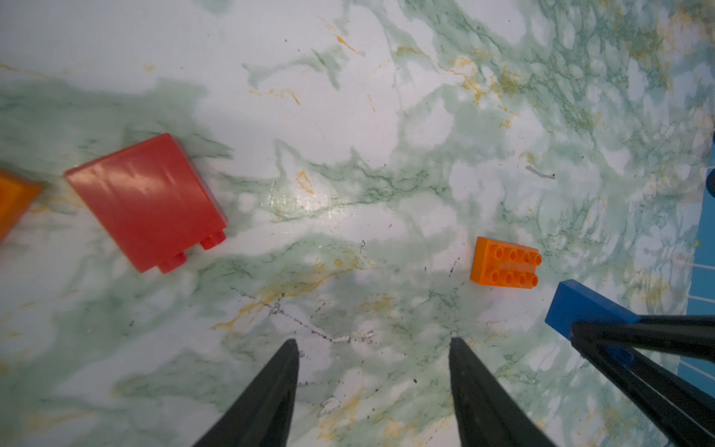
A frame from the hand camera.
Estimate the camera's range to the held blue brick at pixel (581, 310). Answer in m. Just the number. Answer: 0.159
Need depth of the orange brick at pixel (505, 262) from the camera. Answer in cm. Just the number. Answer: 18.9
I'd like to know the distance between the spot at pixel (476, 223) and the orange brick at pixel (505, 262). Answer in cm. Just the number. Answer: 3.6
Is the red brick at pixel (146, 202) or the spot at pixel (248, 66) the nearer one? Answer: red brick at pixel (146, 202)
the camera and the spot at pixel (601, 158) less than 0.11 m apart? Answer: No
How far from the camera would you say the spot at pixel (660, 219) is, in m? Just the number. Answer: 0.354
